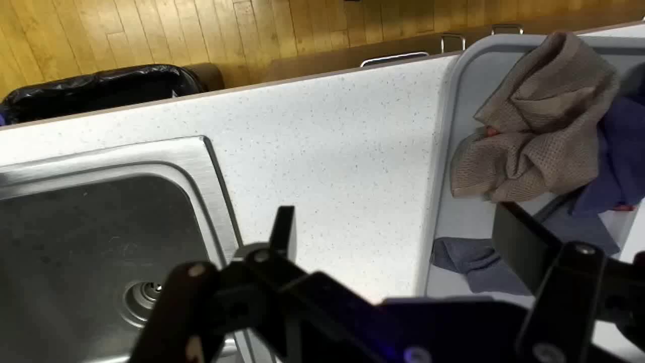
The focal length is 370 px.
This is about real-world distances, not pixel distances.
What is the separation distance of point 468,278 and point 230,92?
1.356 feet

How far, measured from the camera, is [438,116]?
0.456m

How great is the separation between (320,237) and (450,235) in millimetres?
185

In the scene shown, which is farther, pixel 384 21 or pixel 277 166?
pixel 384 21

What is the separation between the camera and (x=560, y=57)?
406 mm

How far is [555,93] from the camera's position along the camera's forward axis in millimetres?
438

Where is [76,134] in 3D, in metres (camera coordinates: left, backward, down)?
(0.287, -0.424, -0.050)

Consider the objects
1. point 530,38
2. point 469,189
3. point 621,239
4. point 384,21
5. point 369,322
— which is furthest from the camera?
point 384,21

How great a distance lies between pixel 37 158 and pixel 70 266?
11.26 inches

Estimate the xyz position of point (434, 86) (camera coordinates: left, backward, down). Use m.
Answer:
(-0.130, -0.441, -0.109)

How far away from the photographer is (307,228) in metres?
0.499

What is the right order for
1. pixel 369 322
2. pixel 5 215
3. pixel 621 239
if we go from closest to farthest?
pixel 369 322, pixel 621 239, pixel 5 215

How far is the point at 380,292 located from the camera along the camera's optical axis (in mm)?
553

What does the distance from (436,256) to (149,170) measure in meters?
0.395

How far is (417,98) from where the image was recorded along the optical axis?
44.5 cm

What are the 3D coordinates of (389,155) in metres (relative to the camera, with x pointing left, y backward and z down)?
(-0.081, -0.469, -0.028)

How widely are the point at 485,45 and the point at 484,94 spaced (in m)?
0.057

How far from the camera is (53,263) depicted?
0.626 meters

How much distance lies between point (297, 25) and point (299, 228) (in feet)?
2.984

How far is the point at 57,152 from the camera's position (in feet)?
1.409

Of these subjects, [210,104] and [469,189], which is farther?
[469,189]

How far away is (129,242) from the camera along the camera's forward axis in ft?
2.055

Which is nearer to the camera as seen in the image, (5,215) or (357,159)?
(357,159)
